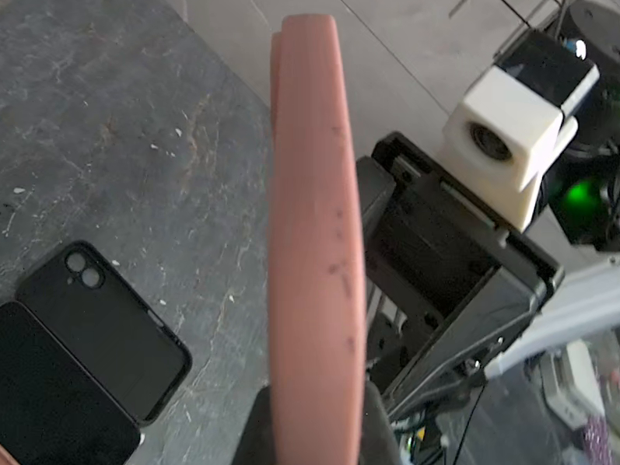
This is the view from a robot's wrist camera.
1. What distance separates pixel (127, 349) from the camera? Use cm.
47.1
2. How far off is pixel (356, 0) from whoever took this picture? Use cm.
71.3
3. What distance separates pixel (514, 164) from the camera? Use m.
0.180
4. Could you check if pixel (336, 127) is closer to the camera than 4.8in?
Yes
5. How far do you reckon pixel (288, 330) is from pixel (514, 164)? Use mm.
137
